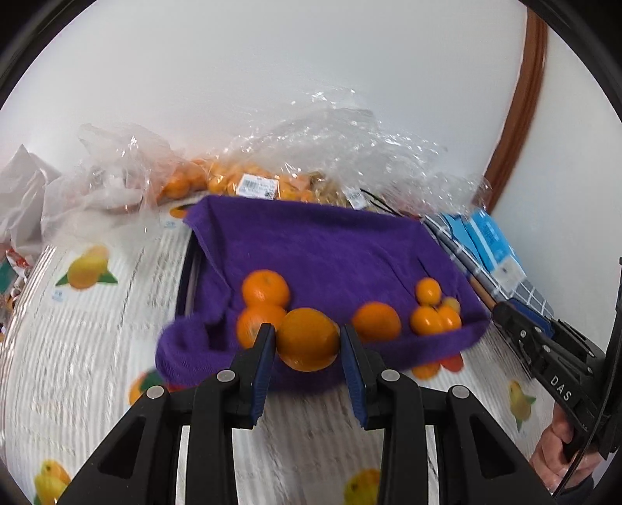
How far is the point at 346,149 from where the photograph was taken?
386 mm

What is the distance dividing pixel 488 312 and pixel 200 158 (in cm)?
52.2

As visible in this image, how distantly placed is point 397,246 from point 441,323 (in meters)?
0.15

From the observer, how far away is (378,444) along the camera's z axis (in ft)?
0.47

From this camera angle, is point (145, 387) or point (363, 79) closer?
point (145, 387)

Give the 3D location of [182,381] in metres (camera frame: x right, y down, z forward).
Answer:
(-0.086, 0.077, 0.136)

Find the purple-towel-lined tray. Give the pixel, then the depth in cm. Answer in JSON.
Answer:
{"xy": [311, 249], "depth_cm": 29.1}

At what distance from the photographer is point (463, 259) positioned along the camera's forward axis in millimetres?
307

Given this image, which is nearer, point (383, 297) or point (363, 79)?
point (383, 297)

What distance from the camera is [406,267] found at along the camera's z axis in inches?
11.83

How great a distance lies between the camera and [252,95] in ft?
1.05

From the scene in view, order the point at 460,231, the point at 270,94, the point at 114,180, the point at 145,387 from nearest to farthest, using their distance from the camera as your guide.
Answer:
the point at 145,387
the point at 114,180
the point at 270,94
the point at 460,231

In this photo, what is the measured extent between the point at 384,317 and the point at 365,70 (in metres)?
0.43

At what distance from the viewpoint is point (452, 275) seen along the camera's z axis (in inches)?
11.09

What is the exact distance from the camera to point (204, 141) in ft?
1.14

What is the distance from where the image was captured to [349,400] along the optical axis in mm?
171

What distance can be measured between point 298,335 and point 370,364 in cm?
3.8

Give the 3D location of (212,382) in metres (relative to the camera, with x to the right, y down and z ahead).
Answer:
(-0.033, 0.039, 0.072)
